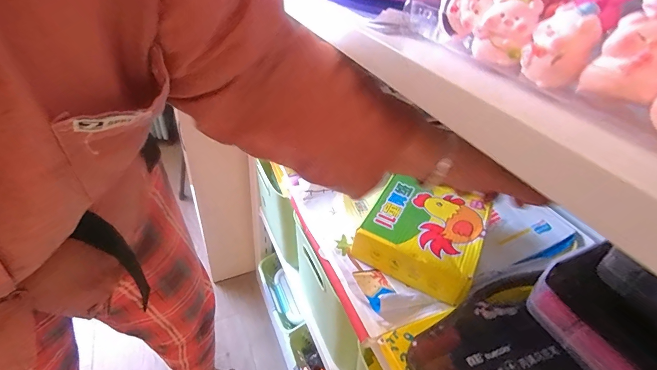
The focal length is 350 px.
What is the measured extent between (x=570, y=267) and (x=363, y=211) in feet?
0.81

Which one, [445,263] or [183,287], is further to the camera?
[183,287]

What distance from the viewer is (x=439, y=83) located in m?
0.21

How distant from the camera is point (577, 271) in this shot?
1.411ft

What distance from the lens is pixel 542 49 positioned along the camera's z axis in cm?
18.2

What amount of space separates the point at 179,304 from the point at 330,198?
304 millimetres

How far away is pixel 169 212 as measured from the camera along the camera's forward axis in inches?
19.13

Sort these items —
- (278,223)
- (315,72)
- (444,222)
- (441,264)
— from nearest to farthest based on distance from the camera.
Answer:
(315,72)
(441,264)
(444,222)
(278,223)

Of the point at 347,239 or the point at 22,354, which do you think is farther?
the point at 347,239

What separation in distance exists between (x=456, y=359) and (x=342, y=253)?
166mm

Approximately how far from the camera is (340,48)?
0.29 metres

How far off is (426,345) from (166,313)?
0.42 metres

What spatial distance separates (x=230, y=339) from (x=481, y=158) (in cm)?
87.8

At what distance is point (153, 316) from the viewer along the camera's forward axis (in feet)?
1.73

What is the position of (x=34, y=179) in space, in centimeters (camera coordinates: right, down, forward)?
(-16.2, -0.3, 17.7)

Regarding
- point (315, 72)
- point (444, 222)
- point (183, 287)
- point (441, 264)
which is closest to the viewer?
point (315, 72)

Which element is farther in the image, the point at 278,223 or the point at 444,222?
the point at 278,223

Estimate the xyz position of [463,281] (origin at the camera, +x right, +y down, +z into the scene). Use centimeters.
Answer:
(13.3, 9.6, 36.2)

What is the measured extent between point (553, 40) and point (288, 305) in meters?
0.78

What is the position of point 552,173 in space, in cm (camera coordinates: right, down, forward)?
(9.5, -0.5, 15.6)

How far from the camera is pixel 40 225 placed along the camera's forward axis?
19.9 centimetres

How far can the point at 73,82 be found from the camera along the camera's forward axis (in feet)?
0.54

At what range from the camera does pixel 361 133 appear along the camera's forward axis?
0.29 m
